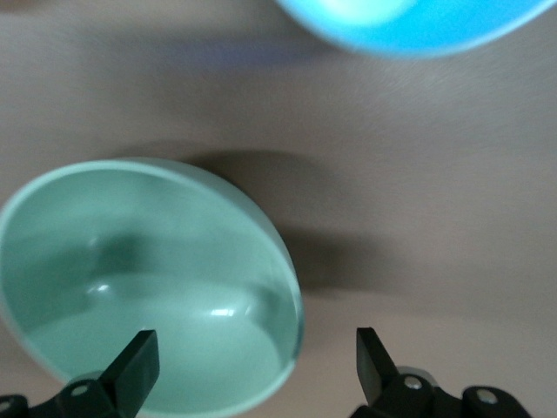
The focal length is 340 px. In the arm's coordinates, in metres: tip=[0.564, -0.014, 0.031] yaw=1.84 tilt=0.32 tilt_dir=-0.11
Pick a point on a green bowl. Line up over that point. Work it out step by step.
Green bowl: pixel (118, 247)
Going straight down, the gripper lands at: (264, 307)
Gap right in the picture ≈ -0.082 m
Gap up in the picture ≈ 0.028 m
Picture right, in the arm's axes = (cos(yaw), sin(yaw)) = (cos(1.84), sin(1.84)) = (-0.266, 0.964)
Picture up, in the arm's axes = (-sin(yaw), cos(yaw)) = (-0.964, -0.266)
Move = gap right × picture right + gap up × picture up = -0.082 × (-0.266, 0.964) + 0.028 × (-0.964, -0.266) = (-0.005, -0.086) m
Goal = tip + move = (0.564, -0.014) + (-0.005, -0.086) = (0.559, -0.100) m
Distance to move = √((-0.005)² + (-0.086)²) = 0.086 m
Lined up before moving (within 0.02 m)? 0.086 ≥ 0.02, so no
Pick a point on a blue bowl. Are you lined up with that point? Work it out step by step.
Blue bowl: pixel (399, 28)
Going straight down, the gripper lands at: (264, 307)
Gap right in the picture ≈ 0.054 m
Gap up in the picture ≈ 0.132 m
Picture right, in the arm's axes = (cos(yaw), sin(yaw)) = (cos(1.84), sin(1.84)) = (-0.266, 0.964)
Picture up, in the arm's axes = (-sin(yaw), cos(yaw)) = (-0.964, -0.266)
Move = gap right × picture right + gap up × picture up = 0.054 × (-0.266, 0.964) + 0.132 × (-0.964, -0.266) = (-0.142, 0.017) m
Goal = tip + move = (0.564, -0.014) + (-0.142, 0.017) = (0.422, 0.003) m
Distance to move = √((-0.142)² + 0.017²) = 0.143 m
Lined up (within 0.02 m)? 0.143 ≥ 0.02, so no
